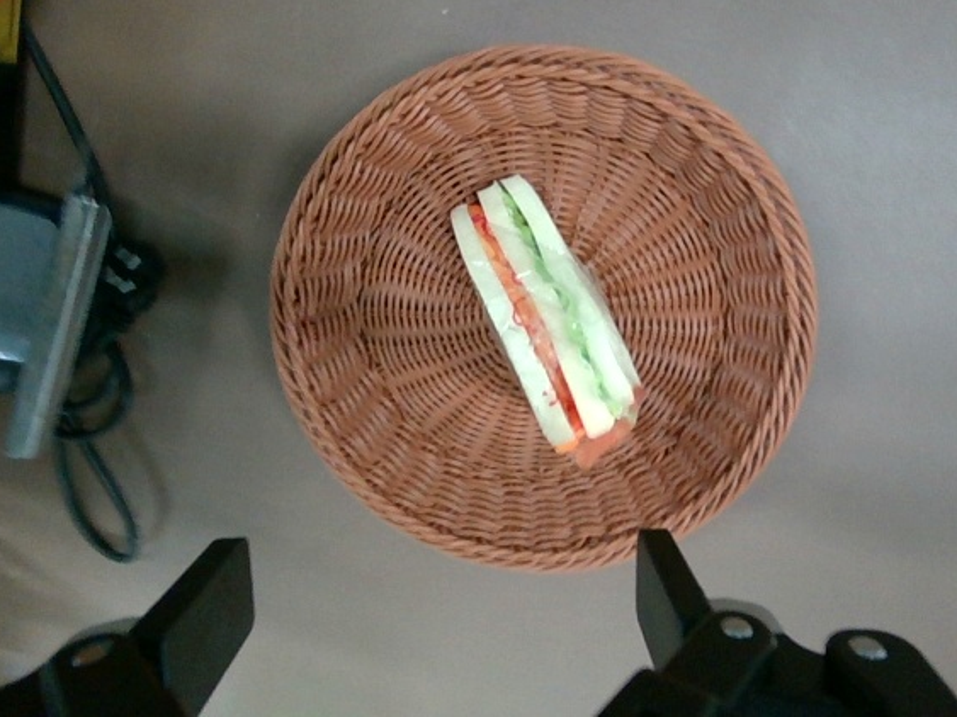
Input: The basket at [374, 412] less wide than 0.4 m?
Output: yes
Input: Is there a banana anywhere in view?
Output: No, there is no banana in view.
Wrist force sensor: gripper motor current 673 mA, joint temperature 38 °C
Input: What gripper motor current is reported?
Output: The reported gripper motor current is 673 mA.
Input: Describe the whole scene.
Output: A round, brown wicker basket sits on a plain grey surface with a sandwich lying inside it. Dark gripper fingers reach in from the bottom corners. On the left there is a metallic object beside a looped dark cable.
Input: Which is closer: the basket at [374, 412], the sandwich at [544, 323]?
Output: the sandwich
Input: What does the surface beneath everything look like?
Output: It is a plain, smooth, greyish surface.
